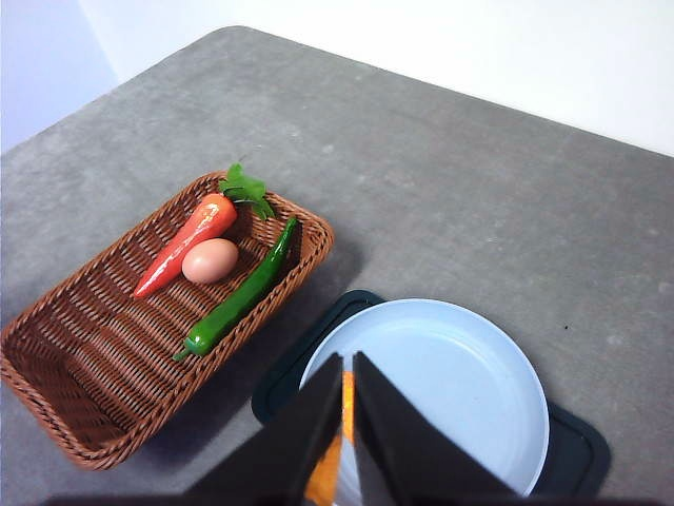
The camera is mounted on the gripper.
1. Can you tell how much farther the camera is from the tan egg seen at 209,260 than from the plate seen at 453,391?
7.6 centimeters.
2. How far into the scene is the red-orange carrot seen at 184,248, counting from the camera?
49.8 centimeters.
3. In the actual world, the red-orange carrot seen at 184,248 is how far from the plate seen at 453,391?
30.2 centimeters.
